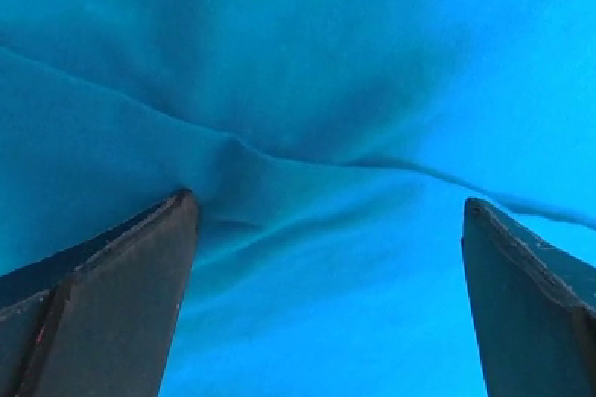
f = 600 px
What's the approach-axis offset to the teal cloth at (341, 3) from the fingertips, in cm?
3.7
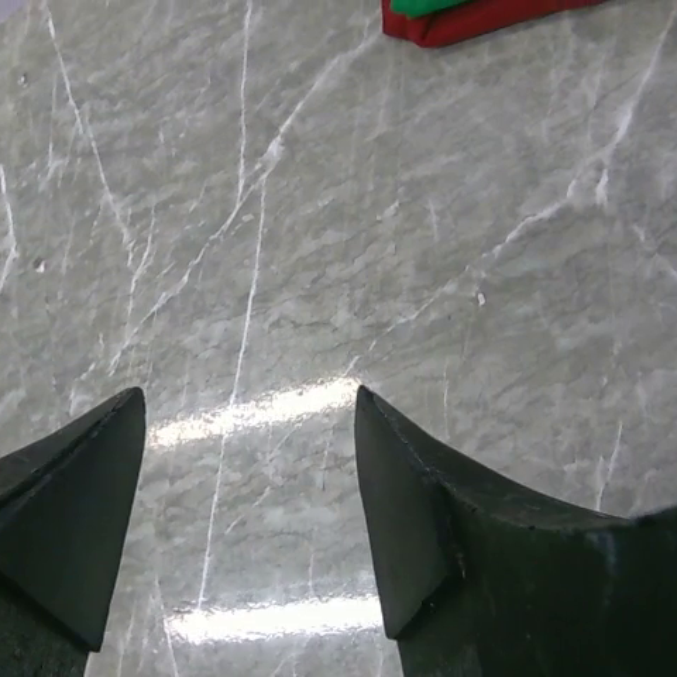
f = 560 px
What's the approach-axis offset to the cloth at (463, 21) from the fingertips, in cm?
29.9
